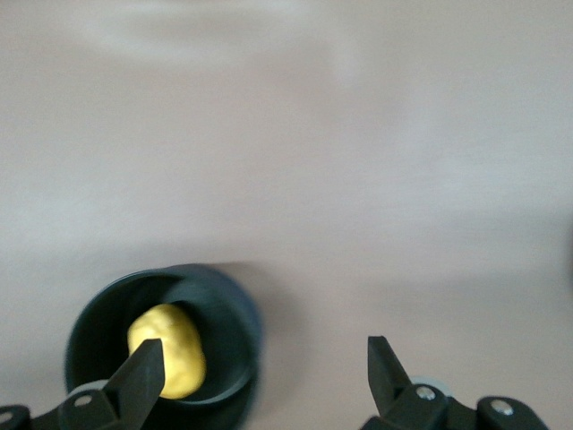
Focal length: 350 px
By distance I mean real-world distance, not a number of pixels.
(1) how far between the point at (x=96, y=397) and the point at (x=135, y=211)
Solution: About 30.4 cm.
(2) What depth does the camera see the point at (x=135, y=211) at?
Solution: About 38.2 cm.
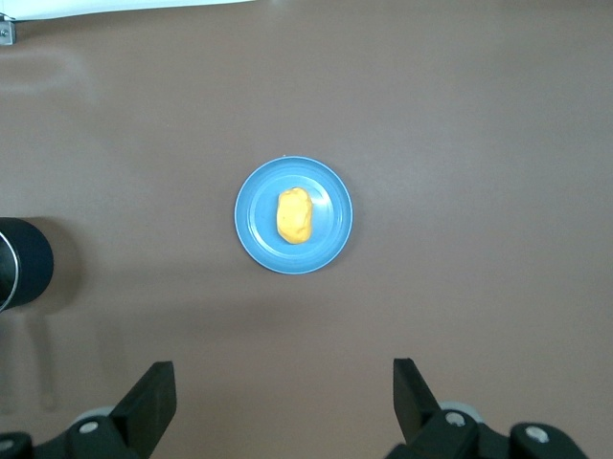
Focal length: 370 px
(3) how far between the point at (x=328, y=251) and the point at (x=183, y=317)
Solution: About 28.5 cm.
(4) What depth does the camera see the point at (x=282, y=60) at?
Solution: About 63.1 cm.
